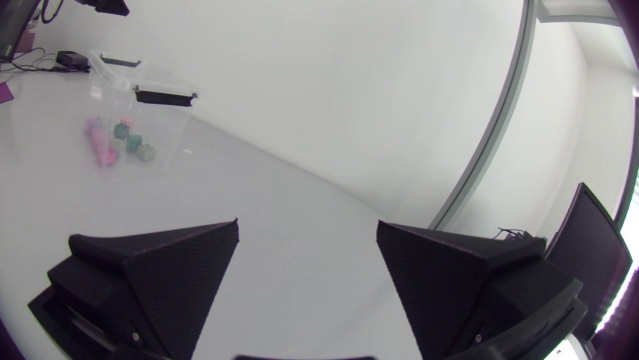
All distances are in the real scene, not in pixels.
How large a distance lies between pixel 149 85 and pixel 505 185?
142.2cm

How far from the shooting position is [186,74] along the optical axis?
0.702 metres

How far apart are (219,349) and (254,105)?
0.719 meters

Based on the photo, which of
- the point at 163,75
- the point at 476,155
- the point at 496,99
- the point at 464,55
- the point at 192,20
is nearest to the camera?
the point at 163,75

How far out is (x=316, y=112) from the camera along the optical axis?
76.1 centimetres

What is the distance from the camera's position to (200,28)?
25.37 inches

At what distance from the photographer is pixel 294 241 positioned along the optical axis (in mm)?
412

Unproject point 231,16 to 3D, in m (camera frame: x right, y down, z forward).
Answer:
(-0.280, -0.537, 0.637)

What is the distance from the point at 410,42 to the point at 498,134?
442 mm

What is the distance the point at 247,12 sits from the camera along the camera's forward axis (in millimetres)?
635

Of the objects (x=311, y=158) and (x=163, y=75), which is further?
(x=311, y=158)

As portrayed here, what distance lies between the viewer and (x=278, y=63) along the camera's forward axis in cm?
70.4

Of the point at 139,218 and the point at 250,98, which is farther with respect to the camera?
the point at 250,98

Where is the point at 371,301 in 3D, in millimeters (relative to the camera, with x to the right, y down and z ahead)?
(108, 234, 341)

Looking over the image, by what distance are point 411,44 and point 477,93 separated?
364 millimetres

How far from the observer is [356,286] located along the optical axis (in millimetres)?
367

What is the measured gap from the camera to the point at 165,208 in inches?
12.15

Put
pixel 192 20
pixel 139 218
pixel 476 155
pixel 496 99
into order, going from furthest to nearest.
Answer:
pixel 496 99
pixel 192 20
pixel 476 155
pixel 139 218

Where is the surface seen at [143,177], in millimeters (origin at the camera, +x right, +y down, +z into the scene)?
(-307, 16, 336)

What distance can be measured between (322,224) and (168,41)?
859 mm

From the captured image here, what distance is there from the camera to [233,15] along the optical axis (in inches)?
25.04

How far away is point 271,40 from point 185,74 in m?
0.343
